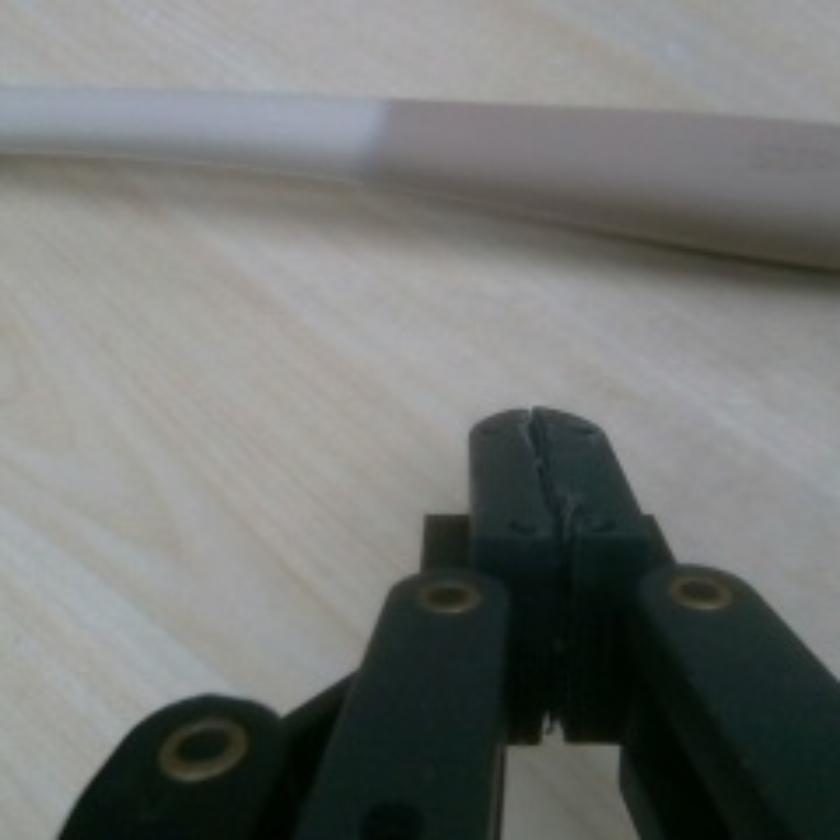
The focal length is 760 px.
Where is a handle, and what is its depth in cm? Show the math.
Location: (824, 197)
Endpoints: (726, 248), (743, 116)
Apparent size = sqrt((743 - 726)^2 + (248 - 116)^2) = 133 px
True size ≈ 2.3 cm
Depth = focal length * true size / apparent size = 760 * 2.3 / 133 = 13.1 cm
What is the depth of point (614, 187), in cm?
13.4
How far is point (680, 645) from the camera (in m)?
0.06
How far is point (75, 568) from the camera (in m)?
0.15
